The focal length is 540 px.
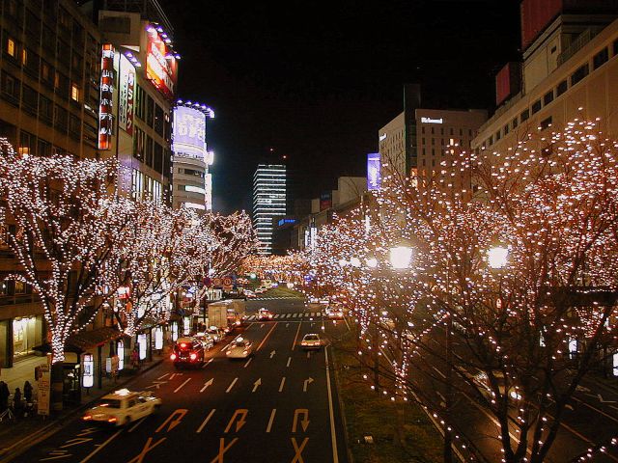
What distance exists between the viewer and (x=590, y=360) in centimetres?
795

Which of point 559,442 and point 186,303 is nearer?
point 559,442

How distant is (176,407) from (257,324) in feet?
116

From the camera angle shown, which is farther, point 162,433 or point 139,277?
point 139,277

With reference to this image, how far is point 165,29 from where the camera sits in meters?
65.4

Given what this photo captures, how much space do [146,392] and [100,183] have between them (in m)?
11.9

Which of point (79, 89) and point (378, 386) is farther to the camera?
point (79, 89)

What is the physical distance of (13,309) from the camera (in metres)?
30.4

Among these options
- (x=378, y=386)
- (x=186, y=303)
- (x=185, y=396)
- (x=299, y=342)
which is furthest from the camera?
(x=186, y=303)

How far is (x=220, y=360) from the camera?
114 feet

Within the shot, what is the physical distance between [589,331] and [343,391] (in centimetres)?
1420

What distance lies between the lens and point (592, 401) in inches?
872

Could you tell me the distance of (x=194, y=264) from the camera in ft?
140

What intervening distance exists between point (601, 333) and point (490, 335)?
1.42m

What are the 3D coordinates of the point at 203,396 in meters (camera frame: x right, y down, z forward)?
(-4.63, 7.25, 23.77)

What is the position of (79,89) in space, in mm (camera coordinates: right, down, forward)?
(-16203, -10063, 38344)

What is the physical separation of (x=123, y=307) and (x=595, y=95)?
109ft

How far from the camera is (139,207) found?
3341cm

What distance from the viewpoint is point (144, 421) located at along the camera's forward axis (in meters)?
19.8

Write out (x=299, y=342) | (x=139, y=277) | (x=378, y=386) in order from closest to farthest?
(x=378, y=386)
(x=139, y=277)
(x=299, y=342)

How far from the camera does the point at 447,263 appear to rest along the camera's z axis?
982 cm

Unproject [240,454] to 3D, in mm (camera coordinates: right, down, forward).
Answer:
(-1983, 6513, 15812)

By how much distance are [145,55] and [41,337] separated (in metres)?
30.1
